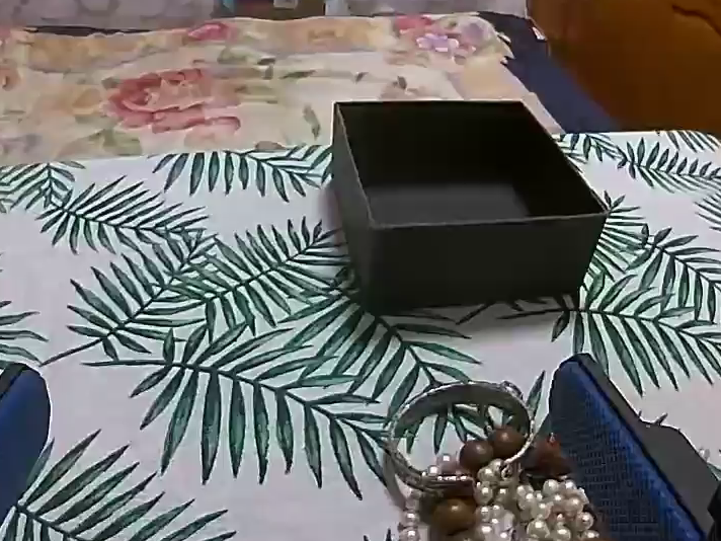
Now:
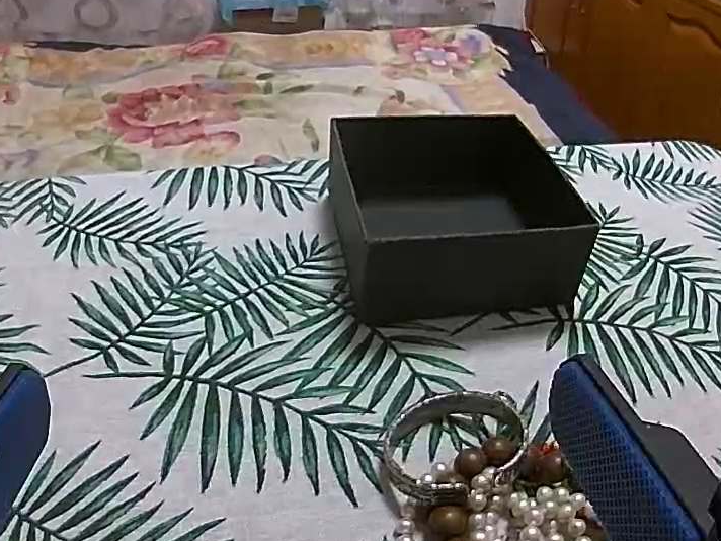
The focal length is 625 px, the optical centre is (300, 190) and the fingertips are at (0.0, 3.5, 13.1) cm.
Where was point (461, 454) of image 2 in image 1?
[466, 445]
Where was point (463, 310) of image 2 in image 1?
[469, 298]
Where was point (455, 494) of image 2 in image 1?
[460, 487]
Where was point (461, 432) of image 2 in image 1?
[466, 423]
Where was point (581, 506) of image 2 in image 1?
[587, 500]
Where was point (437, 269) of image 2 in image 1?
[443, 256]
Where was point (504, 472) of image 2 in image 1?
[511, 464]
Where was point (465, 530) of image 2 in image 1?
[471, 524]
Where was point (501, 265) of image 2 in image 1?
[508, 253]
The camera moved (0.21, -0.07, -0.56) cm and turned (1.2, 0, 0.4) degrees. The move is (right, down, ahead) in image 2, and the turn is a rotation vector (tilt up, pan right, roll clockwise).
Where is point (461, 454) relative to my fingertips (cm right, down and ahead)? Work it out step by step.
In image 1: (466, 445)
Lens distortion: too large to triangulate
Depth by eye ≈ 23.4 cm
Right of the camera ≈ 6.6 cm
Down from the camera ≈ 10.8 cm
Offset = (right, down, depth) − fingertips = (6.6, 10.8, 23.4) − (0.0, 3.5, 13.1) = (6.6, 7.3, 10.3) cm
Between the fingers? no
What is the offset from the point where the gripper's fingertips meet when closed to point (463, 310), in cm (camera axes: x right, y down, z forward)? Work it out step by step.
In image 1: (469, 298)
Lens distortion: small
Corrected for the turn = (469, 298) rotated by (-1.2, 0, -0.4) degrees = (470, 310)
Shift in x = 470 − 463 = 7 px, too small to triangulate
Depth by eye ≈ 32.1 cm
Right of the camera ≈ 8.7 cm
Down from the camera ≈ 6.4 cm
Offset = (right, down, depth) − fingertips = (8.7, 6.4, 32.1) − (0.0, 3.5, 13.1) = (8.7, 2.9, 19.0) cm
Between the fingers? no
